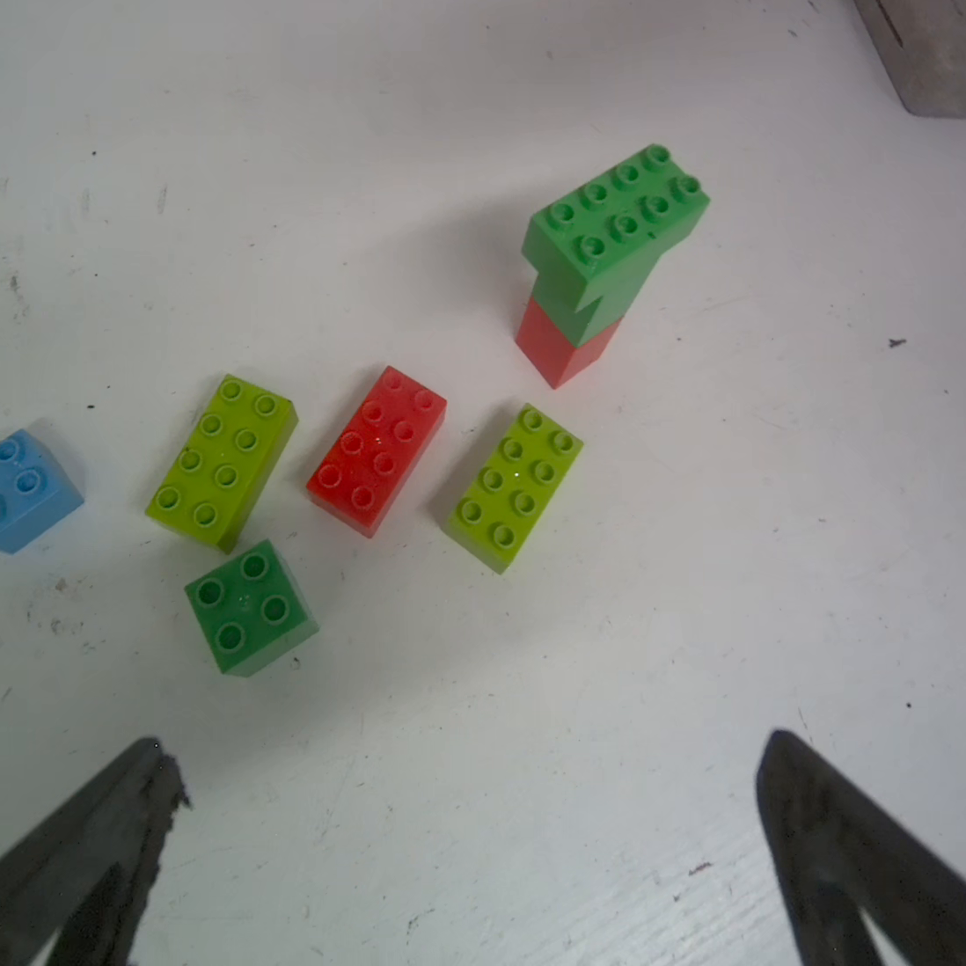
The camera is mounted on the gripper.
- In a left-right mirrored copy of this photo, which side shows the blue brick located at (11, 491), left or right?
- right
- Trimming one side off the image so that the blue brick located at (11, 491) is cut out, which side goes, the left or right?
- left
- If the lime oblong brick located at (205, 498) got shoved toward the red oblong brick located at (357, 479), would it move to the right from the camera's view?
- yes
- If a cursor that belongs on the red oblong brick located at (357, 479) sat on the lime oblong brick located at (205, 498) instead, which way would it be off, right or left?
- left
